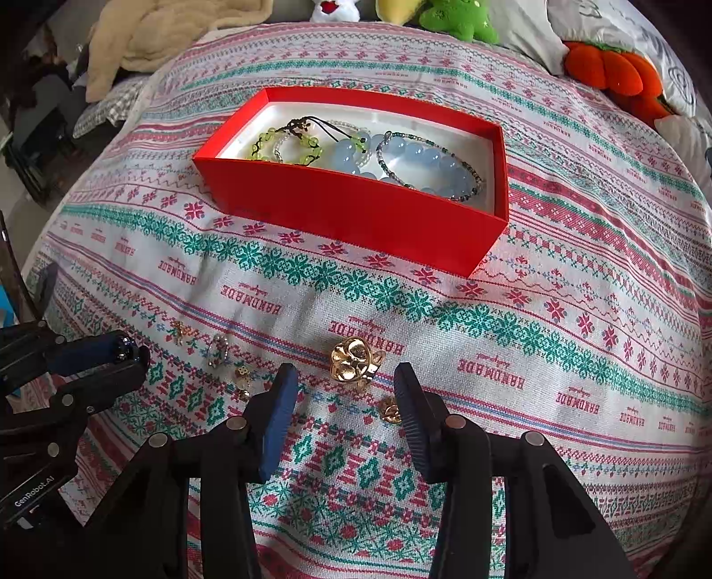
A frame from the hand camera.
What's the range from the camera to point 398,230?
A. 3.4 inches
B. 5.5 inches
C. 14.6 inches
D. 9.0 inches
B
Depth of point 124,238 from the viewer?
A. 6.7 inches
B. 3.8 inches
A
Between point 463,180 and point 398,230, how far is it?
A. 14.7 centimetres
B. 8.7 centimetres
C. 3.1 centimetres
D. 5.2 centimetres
D
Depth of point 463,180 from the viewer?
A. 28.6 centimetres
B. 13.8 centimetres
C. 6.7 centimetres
B
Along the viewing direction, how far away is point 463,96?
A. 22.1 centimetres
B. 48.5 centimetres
A
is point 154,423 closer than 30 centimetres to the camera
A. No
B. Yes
B
